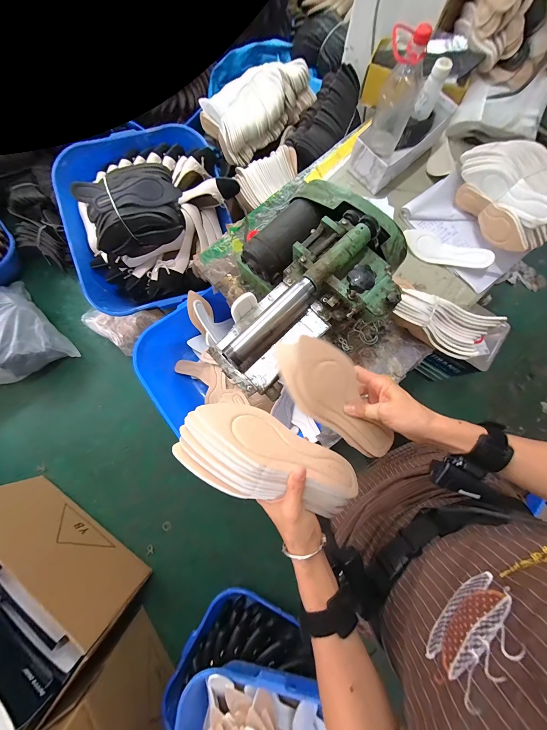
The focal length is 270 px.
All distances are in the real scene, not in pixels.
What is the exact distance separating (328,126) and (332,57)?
525 mm

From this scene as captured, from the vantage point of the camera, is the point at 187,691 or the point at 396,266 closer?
the point at 396,266

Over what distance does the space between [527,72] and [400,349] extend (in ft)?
2.709

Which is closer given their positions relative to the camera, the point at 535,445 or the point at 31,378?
the point at 535,445

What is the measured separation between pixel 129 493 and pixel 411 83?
1740mm

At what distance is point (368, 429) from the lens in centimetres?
38.8

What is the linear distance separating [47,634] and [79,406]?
2.850ft

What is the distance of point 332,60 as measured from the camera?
1159 millimetres

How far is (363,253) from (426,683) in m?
0.524

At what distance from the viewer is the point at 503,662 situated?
0.170m

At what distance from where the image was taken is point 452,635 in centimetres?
21.2

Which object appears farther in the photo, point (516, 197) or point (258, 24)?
point (258, 24)

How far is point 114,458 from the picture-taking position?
1345 millimetres

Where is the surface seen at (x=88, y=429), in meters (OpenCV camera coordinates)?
(-0.927, 0.321, 1.348)

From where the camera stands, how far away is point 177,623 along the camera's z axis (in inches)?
45.77

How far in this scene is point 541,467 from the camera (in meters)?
0.293

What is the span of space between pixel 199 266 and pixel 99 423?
1074mm

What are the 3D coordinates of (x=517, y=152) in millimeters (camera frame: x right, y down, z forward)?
(585, -509, 642)

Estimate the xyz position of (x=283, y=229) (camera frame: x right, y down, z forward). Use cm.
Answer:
(2.0, -26.6, 52.7)

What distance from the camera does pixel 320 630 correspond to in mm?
283

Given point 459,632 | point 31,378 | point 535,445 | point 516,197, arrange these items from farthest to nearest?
1. point 31,378
2. point 516,197
3. point 535,445
4. point 459,632

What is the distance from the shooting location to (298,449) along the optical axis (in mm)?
335

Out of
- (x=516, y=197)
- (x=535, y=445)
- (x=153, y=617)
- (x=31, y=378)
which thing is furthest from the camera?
(x=31, y=378)
